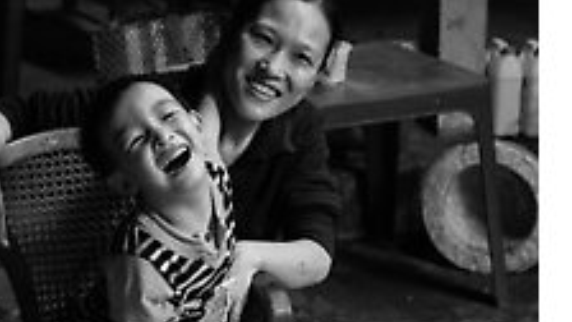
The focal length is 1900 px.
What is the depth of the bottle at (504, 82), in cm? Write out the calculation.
Opposite edges: (504, 40), (504, 138)
Physical size ~ 26.7 cm
Size in the image = 138 - 40 = 98 px
Distance from the camera = focal length * physical size / size in the image = 1900 * 26.7 / 98 = 517.7 cm
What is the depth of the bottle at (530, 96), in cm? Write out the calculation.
Opposite edges: (529, 39), (529, 139)
Physical size ~ 27.5 cm
Size in the image = 139 - 39 = 100 px
Distance from the camera = focal length * physical size / size in the image = 1900 * 27.5 / 100 = 522.5 cm
